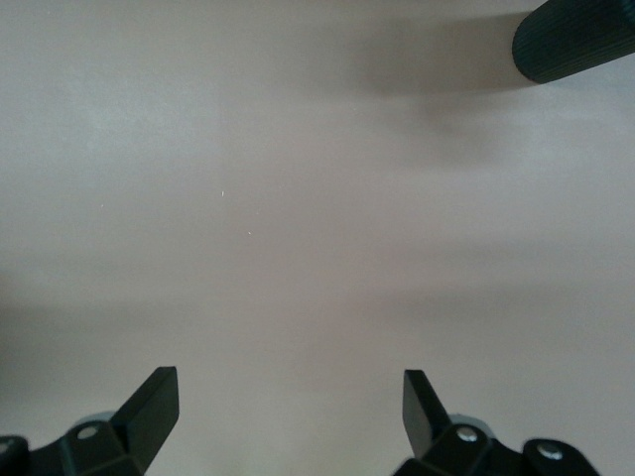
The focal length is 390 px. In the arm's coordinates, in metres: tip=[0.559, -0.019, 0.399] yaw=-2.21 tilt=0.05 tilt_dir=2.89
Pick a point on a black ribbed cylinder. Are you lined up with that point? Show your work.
Black ribbed cylinder: at (575, 41)
Spot straight below the gripper: (305, 237)
Gap right in the picture ≈ 0.282 m
Gap up in the picture ≈ 0.222 m
Picture right, in the arm's axes = (cos(yaw), sin(yaw)) = (cos(-2.21), sin(-2.21)) = (-0.597, -0.803)
Picture up, in the arm's axes = (-sin(yaw), cos(yaw)) = (0.803, -0.597)
Move = gap right × picture right + gap up × picture up = 0.282 × (-0.597, -0.803) + 0.222 × (0.803, -0.597) = (0.010, -0.359) m
Target = tip + move = (0.559, -0.019) + (0.010, -0.359) = (0.569, -0.378) m
Distance to move = √(0.010² + (-0.359)²) = 0.359 m
Lined up (within 0.02 m)? 0.359 ≥ 0.02, so no
